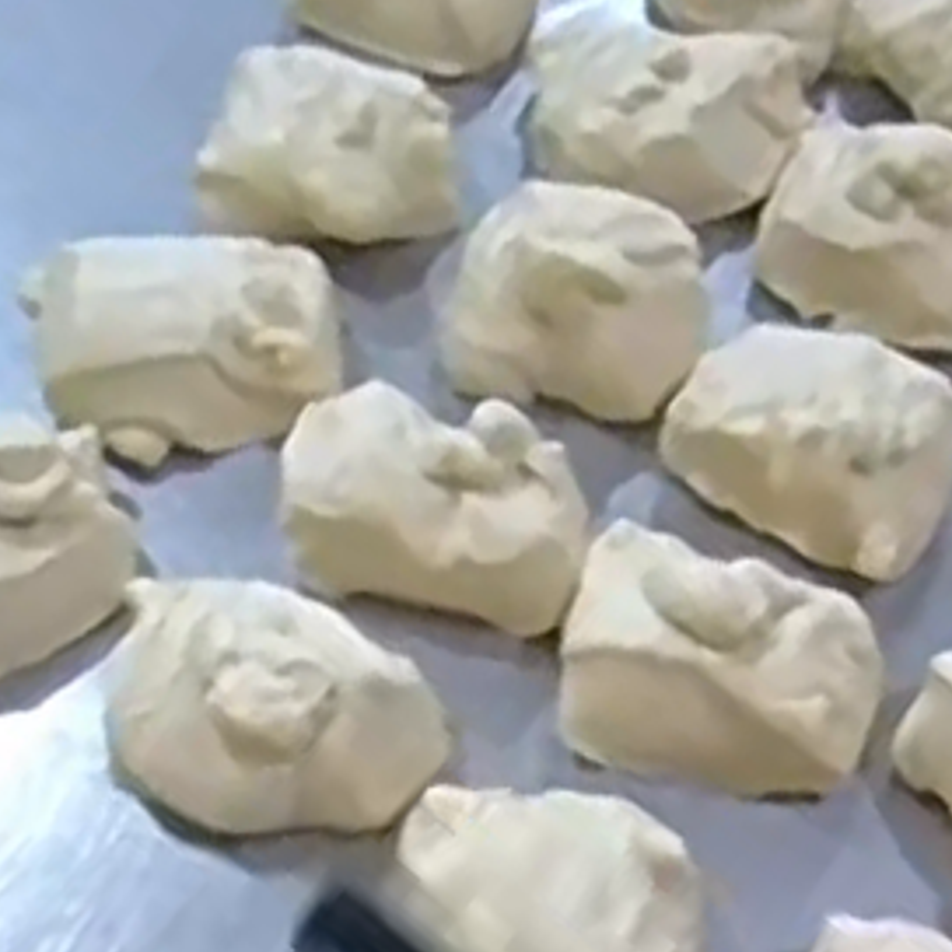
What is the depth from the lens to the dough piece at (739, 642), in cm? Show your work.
Opposite edges: (563, 627), (875, 718)
Real size across the line of sight ≈ 11.0 cm
Size in pixels = √((875 − 563)² + (718 − 627)²) = 325 px
Focal length ≈ 2070 px
Distance = focal length × real size / size in pixels = 2070 × 11.0 / 325 = 70.1 cm
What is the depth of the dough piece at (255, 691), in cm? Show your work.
Opposite edges: (103, 718), (446, 718)
Real size across the line of sight ≈ 11.4 cm
Size in pixels = 446 − 103 = 343 px
Distance = focal length × real size / size in pixels = 2070 × 11.4 / 343 = 68.8 cm
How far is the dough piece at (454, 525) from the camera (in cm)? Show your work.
Opposite edges: (280, 509), (590, 509)
Real size across the line of sight ≈ 10.9 cm
Size in pixels = 590 − 280 = 310 px
Distance = focal length × real size / size in pixels = 2070 × 10.9 / 310 = 72.8 cm
